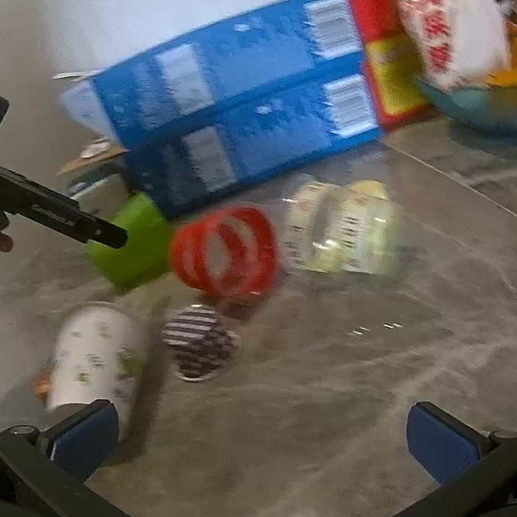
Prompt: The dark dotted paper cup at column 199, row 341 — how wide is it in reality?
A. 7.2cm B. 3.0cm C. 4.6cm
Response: C. 4.6cm

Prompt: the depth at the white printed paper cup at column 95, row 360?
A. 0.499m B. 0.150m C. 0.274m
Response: C. 0.274m

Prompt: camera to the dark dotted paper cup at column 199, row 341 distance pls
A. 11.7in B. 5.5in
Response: A. 11.7in

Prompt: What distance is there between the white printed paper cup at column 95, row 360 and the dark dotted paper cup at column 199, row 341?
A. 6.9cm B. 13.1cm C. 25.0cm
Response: A. 6.9cm

